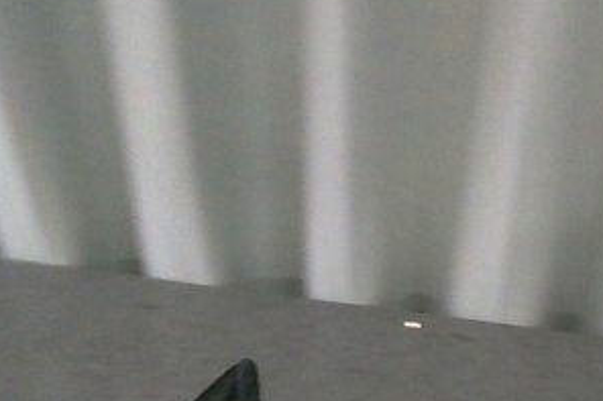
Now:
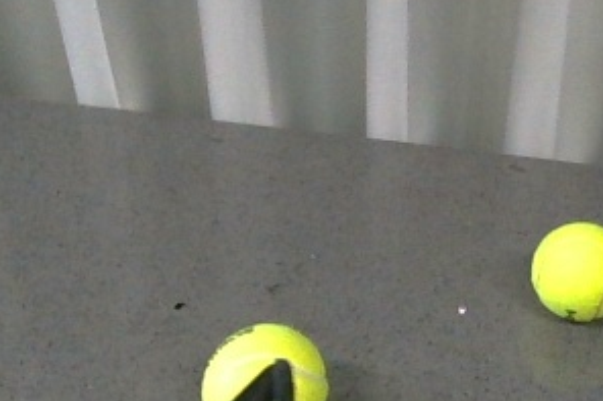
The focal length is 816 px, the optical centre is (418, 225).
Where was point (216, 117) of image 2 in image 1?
[150, 274]
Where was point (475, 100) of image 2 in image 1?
[418, 267]
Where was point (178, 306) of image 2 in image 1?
out of view
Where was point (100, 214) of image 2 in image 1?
out of view
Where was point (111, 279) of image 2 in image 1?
out of view
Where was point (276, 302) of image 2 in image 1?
out of view
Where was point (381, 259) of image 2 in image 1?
out of view
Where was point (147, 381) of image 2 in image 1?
out of view
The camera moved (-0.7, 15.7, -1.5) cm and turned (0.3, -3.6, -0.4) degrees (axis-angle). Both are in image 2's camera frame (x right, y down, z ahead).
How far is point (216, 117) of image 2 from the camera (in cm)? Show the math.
In image 1: (150, 274)
Lens distortion: small
Without the rotation = (150, 274) rotated by (-0.3, 3.6, 0.4) degrees = (205, 276)
Parallax in y = 276 − 117 = 159 px
Pixels from centre = 276 − 225 = 51 px
Depth = (focal length × move down − pixels from centre × move ahead) / parallax = (816 × 15.7 − 51 × (-1.5)) / 159 = (12811.2 − (-76.5)) / 159 = 12887.7 / 159 = 81.1 cm
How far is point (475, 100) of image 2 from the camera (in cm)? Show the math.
In image 1: (418, 267)
Lens distortion: small
Without the rotation = (418, 267) rotated by (-0.3, 3.6, 0.4) degrees = (469, 272)
Parallax in y = 272 − 100 = 172 px
Pixels from centre = 272 − 225 = 47 px
Depth = (focal length × move down − pixels from centre × move ahead) / parallax = (816 × 15.7 − 47 × (-1.5)) / 172 = (12811.2 − (-70.5)) / 172 = 12881.7 / 172 = 74.9 cm
